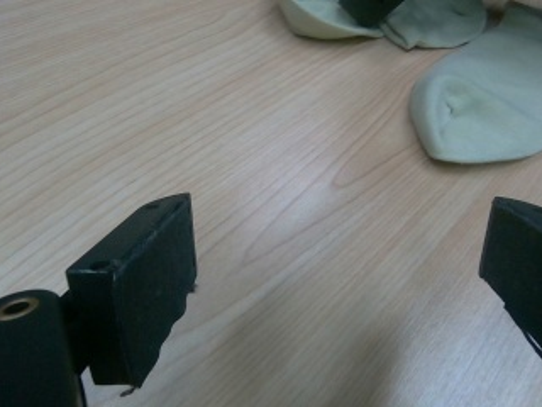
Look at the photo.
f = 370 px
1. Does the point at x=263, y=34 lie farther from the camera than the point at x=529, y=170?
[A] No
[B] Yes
[B] Yes
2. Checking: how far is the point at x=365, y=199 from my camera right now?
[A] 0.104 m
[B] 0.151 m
[B] 0.151 m
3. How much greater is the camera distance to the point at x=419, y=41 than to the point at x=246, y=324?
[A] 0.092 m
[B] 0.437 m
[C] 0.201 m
[A] 0.092 m
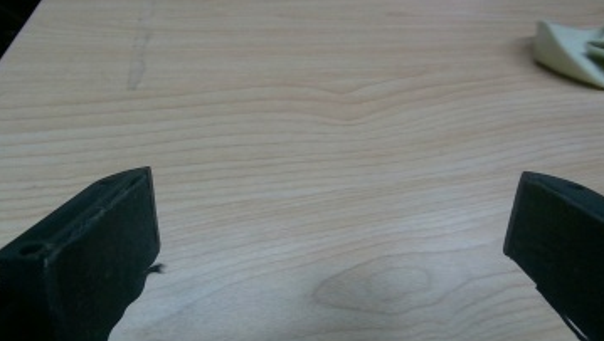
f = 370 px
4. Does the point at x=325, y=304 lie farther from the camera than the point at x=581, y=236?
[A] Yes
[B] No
[A] Yes
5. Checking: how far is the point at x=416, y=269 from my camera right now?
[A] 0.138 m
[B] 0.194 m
[A] 0.138 m
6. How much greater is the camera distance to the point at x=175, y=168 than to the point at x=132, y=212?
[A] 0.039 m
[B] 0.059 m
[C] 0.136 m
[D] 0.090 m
[D] 0.090 m
